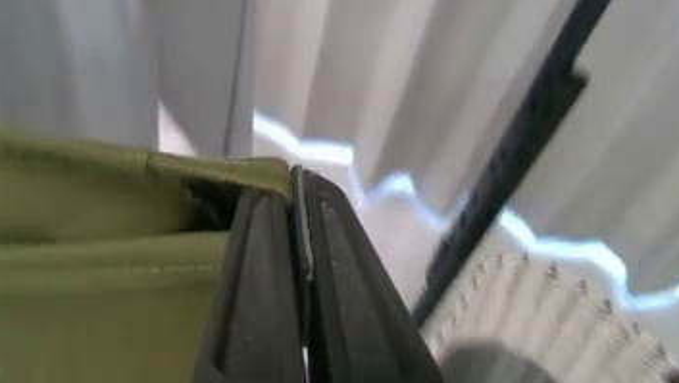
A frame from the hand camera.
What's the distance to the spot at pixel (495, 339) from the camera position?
Approximately 856mm.

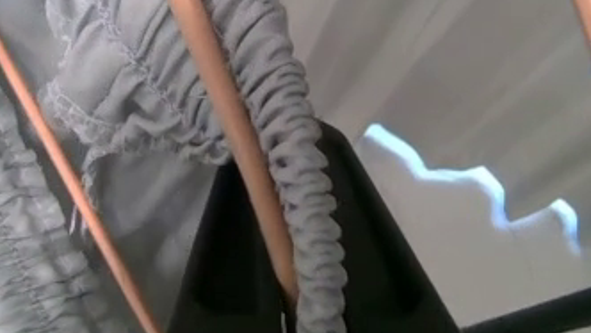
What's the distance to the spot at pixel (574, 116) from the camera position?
Approximately 1100mm.

